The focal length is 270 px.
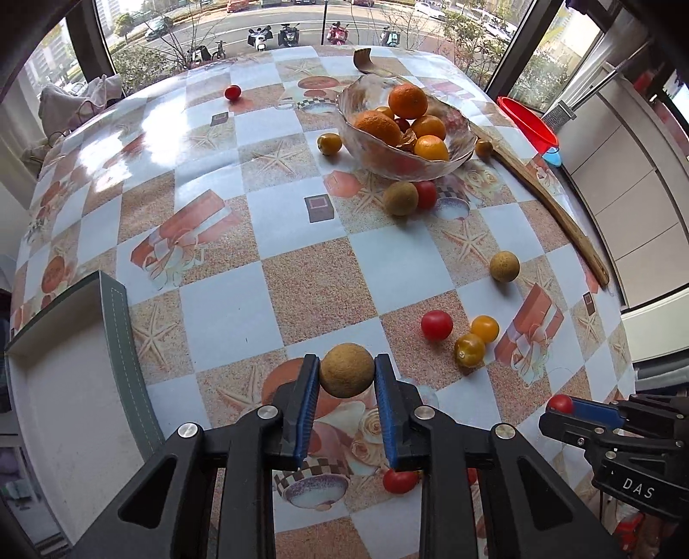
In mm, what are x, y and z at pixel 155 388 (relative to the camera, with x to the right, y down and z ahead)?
(-137, 68, 145)

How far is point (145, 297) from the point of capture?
0.535 feet

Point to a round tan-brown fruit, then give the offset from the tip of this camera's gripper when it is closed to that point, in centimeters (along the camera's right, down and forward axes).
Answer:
(346,376), offset (0.0, 0.0, -2.3)

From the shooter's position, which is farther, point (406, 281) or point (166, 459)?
point (406, 281)

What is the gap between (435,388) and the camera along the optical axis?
0.170m

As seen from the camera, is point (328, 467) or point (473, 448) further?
point (328, 467)

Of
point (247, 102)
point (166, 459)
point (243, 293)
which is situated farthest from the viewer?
point (247, 102)

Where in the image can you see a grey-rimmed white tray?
(116, 318)

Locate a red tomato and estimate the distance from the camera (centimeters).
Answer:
(436, 324), 16.8 centimeters

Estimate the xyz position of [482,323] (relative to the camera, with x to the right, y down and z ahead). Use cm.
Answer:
(9.8, 2.1, 17.4)

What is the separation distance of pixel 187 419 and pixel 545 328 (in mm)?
302

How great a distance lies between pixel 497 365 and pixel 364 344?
0.358ft

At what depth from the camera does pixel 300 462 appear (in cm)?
6.7

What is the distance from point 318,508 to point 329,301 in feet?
0.482

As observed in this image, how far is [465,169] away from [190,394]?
318 millimetres

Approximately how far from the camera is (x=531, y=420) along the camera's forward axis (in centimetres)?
16.8

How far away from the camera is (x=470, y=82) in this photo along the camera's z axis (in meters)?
0.315

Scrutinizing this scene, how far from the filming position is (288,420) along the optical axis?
0.253ft

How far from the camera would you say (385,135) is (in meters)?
0.168

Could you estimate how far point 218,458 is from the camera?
0.202ft
